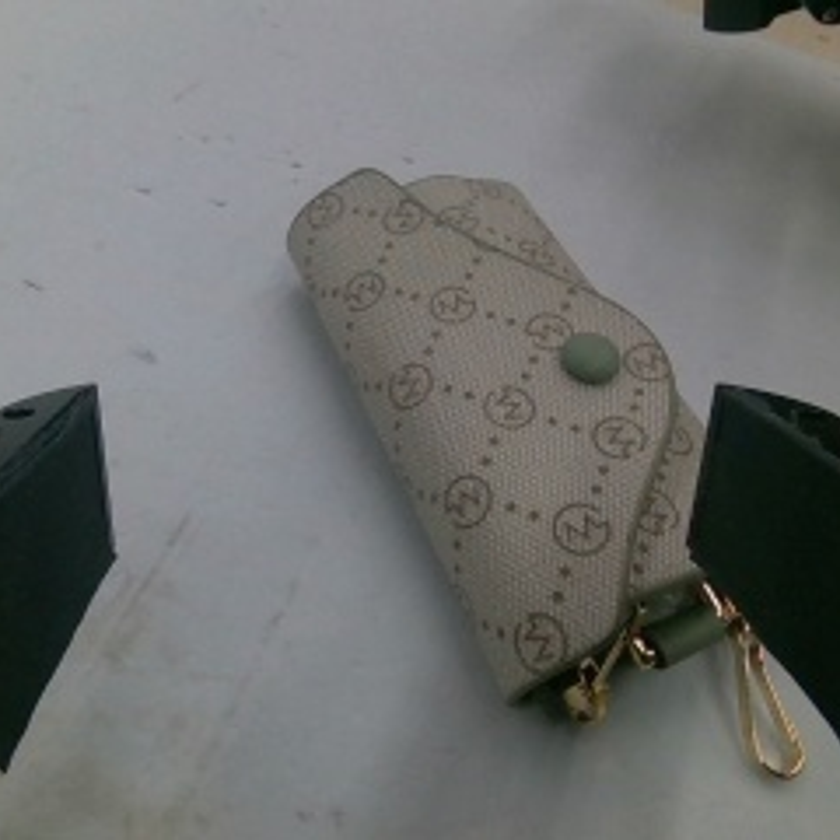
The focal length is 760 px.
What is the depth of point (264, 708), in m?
0.120
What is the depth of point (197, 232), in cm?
18.6
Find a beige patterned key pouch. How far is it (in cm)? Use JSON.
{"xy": [509, 376], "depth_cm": 13.1}
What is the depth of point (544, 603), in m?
0.110
